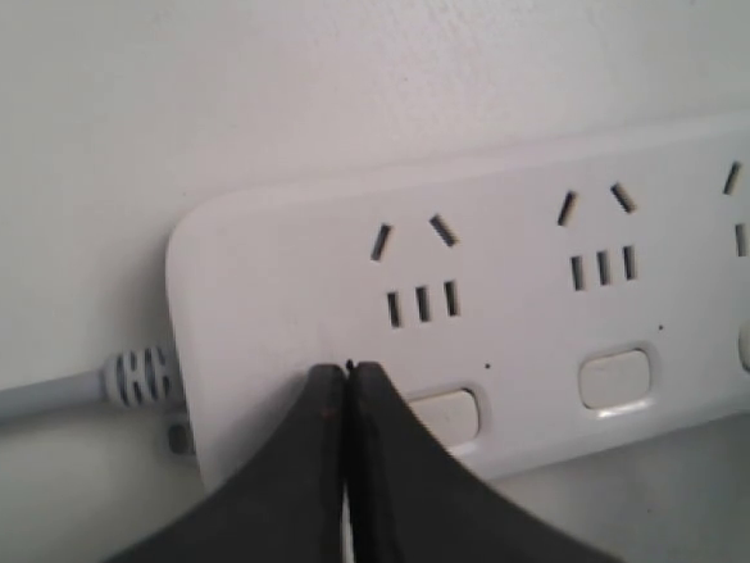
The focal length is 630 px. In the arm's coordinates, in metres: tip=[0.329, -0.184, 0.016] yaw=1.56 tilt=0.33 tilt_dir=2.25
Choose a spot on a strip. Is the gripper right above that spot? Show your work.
Strip: at (316, 285)
Going straight down, the gripper lands at: (310, 382)
Gap right in the picture ≈ -0.004 m
Gap up in the picture ≈ 0.028 m
Picture right, in the arm's axes = (cos(yaw), sin(yaw)) = (cos(1.56), sin(1.56)) = (0.011, 1.000)
Picture up, in the arm's axes = (-sin(yaw), cos(yaw)) = (-1.000, 0.011)
Move = gap right × picture right + gap up × picture up = -0.004 × (0.011, 1.000) + 0.028 × (-1.000, 0.011) = (-0.028, -0.004) m
Target = tip + move = (0.329, -0.184) + (-0.028, -0.004) = (0.301, -0.188) m
Length of the move = √((-0.028)² + (-0.004)²) = 0.028 m
Lined up (within 0.02 m)? 0.028 ≥ 0.02, so no
